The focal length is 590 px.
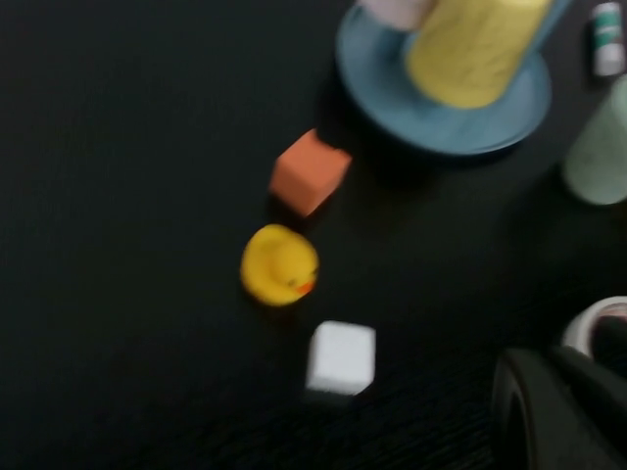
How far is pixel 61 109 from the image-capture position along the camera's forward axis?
48.2cm

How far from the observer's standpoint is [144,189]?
0.460 meters

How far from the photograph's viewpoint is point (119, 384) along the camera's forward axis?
380 mm

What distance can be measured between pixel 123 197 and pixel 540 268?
0.341m

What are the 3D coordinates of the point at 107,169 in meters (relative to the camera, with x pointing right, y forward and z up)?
(-0.161, 0.462, 0.055)

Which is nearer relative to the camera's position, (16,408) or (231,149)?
(16,408)

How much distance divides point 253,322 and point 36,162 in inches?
8.08

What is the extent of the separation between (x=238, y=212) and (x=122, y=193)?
0.088 m

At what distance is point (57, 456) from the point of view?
351 millimetres

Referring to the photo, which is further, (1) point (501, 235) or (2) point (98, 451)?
(1) point (501, 235)

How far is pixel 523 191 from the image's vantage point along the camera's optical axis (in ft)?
1.792

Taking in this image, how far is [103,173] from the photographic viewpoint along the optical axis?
459 millimetres

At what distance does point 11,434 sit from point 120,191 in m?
0.185

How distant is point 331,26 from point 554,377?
56.3 centimetres

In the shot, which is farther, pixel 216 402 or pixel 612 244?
pixel 612 244

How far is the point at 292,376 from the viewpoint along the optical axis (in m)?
0.407

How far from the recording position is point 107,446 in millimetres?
359

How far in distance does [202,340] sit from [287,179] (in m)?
0.138

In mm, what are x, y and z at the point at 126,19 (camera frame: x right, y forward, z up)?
(-173, 552, 204)

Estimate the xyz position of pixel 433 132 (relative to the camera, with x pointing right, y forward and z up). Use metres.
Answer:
(0.109, 0.551, 0.100)

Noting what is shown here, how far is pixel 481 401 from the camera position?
0.426 metres
